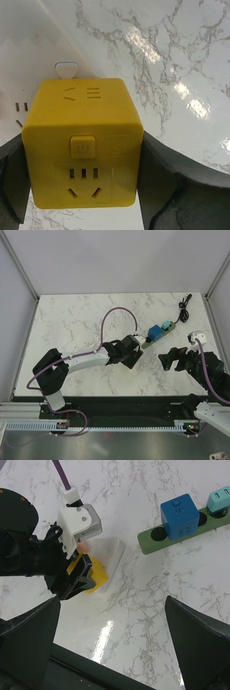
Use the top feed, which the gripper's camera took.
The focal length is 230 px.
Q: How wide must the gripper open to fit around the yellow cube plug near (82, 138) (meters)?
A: I'd put it at 0.057 m.
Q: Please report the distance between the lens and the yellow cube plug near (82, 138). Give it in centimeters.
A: 11.0 cm, roughly.
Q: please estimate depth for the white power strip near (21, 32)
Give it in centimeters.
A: Roughly 14.7 cm.
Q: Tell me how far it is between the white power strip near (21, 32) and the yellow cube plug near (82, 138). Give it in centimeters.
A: roughly 8.2 cm
